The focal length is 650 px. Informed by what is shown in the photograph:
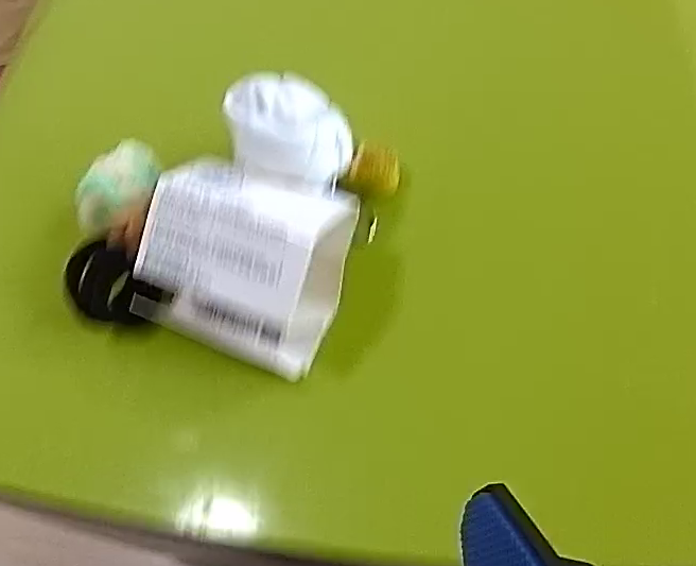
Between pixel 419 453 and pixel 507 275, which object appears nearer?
pixel 419 453

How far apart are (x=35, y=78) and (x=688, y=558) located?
0.411 m

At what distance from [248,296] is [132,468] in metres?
0.082

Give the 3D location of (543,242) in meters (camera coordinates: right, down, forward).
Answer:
(0.076, -0.016, 0.242)

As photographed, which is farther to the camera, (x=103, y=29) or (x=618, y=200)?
(x=103, y=29)

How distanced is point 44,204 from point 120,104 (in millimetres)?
69

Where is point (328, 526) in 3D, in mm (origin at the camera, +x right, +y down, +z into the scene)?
(-4, 79, 205)

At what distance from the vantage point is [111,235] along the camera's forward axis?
0.781 ft

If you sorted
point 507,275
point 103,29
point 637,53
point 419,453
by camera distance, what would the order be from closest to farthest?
1. point 419,453
2. point 507,275
3. point 637,53
4. point 103,29

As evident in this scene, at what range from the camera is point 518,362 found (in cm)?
22.2

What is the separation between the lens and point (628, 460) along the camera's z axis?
0.653 feet

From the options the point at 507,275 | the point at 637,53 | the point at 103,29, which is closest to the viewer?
the point at 507,275

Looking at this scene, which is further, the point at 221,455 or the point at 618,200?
the point at 618,200

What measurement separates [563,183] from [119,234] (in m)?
0.178

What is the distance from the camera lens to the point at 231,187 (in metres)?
0.224

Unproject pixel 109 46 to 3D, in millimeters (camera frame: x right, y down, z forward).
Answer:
(-136, -144, 353)

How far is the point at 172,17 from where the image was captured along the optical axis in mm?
353

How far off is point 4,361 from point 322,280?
15.2cm

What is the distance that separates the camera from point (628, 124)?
26.2 cm

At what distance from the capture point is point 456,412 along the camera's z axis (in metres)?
0.217

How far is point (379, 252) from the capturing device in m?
0.252

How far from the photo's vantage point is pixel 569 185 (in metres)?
0.253

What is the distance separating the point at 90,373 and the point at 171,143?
0.119m
